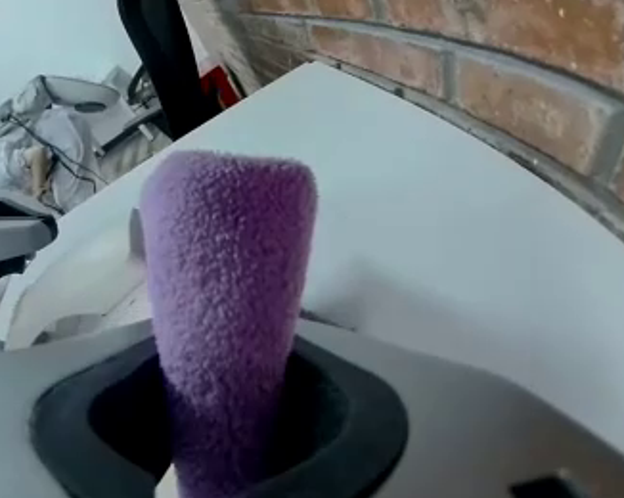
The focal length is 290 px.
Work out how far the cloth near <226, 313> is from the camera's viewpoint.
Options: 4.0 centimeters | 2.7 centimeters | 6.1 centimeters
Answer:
6.1 centimeters
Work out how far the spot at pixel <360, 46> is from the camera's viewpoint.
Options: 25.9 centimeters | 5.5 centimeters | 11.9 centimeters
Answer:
25.9 centimeters
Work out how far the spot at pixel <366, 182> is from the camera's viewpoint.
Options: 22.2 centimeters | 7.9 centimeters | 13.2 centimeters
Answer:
22.2 centimeters
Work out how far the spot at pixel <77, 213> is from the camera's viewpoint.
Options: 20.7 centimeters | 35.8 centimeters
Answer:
35.8 centimeters
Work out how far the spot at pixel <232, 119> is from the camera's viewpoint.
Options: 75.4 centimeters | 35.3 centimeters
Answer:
35.3 centimeters
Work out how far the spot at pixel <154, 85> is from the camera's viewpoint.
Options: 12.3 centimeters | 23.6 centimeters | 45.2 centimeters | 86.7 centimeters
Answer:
45.2 centimeters
